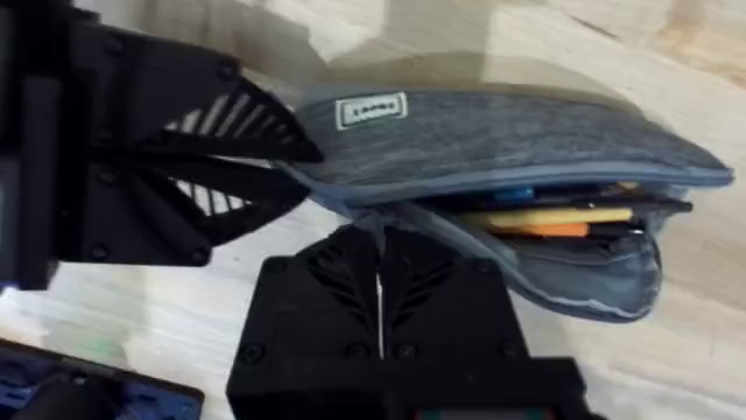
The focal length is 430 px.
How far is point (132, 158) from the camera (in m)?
0.160
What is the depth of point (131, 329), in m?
0.351
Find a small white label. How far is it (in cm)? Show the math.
Position in the image: (358, 110)
Endpoints: (336, 115), (407, 105)
Size in pixels = √((407 - 336)² + (115 - 105)²) = 72 px
True size ≈ 3.7 cm
Distance from the camera = focal length × true size / size in pixels = 430 × 3.7 / 72 = 22.1 cm
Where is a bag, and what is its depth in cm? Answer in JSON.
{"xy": [415, 145], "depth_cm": 20.2}
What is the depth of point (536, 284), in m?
0.222
